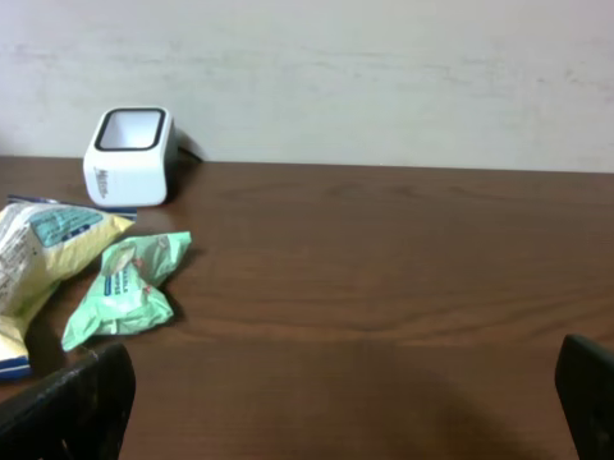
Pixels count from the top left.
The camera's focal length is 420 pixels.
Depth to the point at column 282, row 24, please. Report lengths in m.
About 0.520 metres.
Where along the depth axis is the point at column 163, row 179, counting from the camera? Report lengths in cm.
It's 48.6 centimetres away.
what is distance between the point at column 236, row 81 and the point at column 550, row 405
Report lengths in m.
Around 0.503 metres, point to point.
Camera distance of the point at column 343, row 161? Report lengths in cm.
That's 60.9 centimetres.
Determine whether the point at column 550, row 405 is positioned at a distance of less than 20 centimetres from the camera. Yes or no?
no
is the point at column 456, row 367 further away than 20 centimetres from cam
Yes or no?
yes
